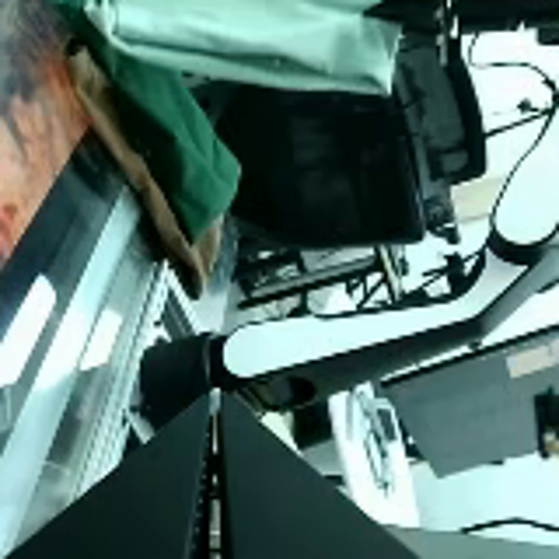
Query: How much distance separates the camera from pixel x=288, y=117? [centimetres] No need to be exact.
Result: 176 cm
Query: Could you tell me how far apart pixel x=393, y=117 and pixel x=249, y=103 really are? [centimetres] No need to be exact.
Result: 30 cm
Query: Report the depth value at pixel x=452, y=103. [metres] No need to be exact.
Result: 1.70 m
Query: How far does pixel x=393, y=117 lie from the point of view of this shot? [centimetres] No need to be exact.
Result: 168 cm
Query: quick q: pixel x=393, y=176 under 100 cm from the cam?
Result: no
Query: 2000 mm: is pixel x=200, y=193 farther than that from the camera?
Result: no
